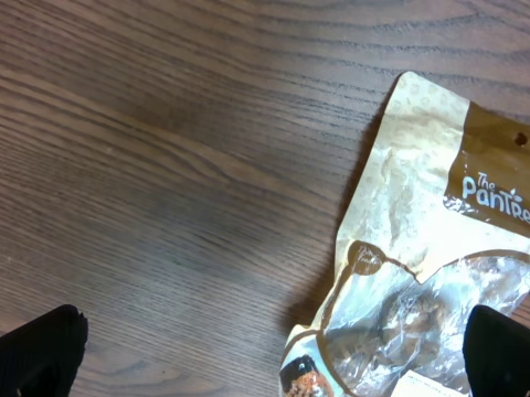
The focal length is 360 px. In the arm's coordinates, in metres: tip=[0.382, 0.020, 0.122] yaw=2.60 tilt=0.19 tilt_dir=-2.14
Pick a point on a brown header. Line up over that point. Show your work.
Brown header: pixel (508, 174)
Spot straight below the gripper: (266, 200)
Error right in the picture: about 0.133 m
Error up in the picture: about 0.021 m
Picture right, in the arm's axes = (cos(yaw), sin(yaw)) = (cos(2.60), sin(2.60)) = (-0.857, 0.516)
Picture up, in the arm's axes = (-sin(yaw), cos(yaw)) = (-0.516, -0.857)
Move = error right * picture right + error up * picture up = 0.133 * (-0.857, 0.516) + 0.021 * (-0.516, -0.857) = (-0.125, 0.051) m
New position = tip + move = (0.382, 0.020) + (-0.125, 0.051) = (0.257, 0.071) m
Distance to move = sqrt((-0.125)^2 + 0.051^2) = 0.135 m
Lined up before moving (within 0.02 m)? 0.135 >= 0.02, so no
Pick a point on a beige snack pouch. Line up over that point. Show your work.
Beige snack pouch: pixel (484, 200)
Spot straight below the gripper: (266, 200)
Error right in the picture: about 0.119 m
Error up in the picture: about 0.008 m
Picture right, in the arm's axes = (cos(yaw), sin(yaw)) = (cos(2.60), sin(2.60)) = (-0.857, 0.516)
Picture up, in the arm's axes = (-sin(yaw), cos(yaw)) = (-0.516, -0.857)
Move = error right * picture right + error up * picture up = 0.119 * (-0.857, 0.516) + 0.008 * (-0.516, -0.857) = (-0.106, 0.055) m
New position = tip + move = (0.382, 0.020) + (-0.106, 0.055) = (0.276, 0.075) m
Distance to move = sqrt((-0.106)^2 + 0.055^2) = 0.119 m
Lined up before moving (within 0.02 m)? 0.119 >= 0.02, so no
